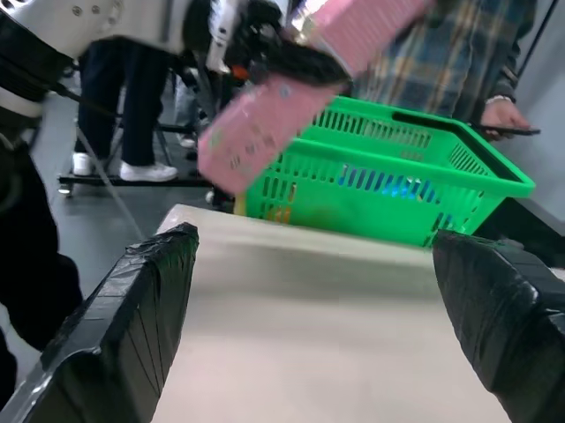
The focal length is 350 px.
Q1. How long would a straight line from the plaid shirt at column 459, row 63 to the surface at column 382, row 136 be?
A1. The real-world distance between the plaid shirt at column 459, row 63 and the surface at column 382, row 136 is approximately 30.9 cm.

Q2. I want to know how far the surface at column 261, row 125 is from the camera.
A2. The depth of the surface at column 261, row 125 is 31.4 cm.

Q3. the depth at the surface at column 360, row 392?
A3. The surface at column 360, row 392 has a depth from the camera of 28.8 cm.

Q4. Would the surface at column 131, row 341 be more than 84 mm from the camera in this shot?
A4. no

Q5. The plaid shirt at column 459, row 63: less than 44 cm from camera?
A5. no

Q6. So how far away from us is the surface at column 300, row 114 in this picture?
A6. The depth of the surface at column 300, row 114 is 31.3 cm.

